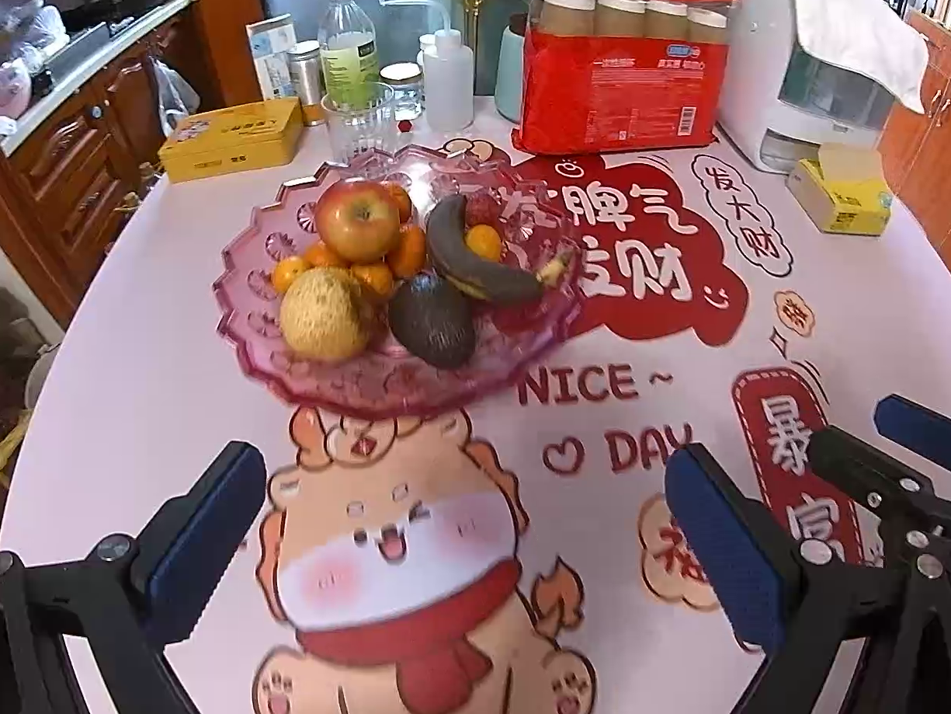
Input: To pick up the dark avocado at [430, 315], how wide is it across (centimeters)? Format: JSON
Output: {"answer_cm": 7.1}
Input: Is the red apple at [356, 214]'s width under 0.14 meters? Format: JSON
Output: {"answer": true}
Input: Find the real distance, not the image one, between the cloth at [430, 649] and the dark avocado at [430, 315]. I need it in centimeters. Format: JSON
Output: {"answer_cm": 21.9}
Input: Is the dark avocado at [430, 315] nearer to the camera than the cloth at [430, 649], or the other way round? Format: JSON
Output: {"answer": "cloth"}
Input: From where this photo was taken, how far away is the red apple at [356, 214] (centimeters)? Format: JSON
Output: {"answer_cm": 34.2}
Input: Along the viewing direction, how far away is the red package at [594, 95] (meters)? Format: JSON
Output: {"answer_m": 0.481}
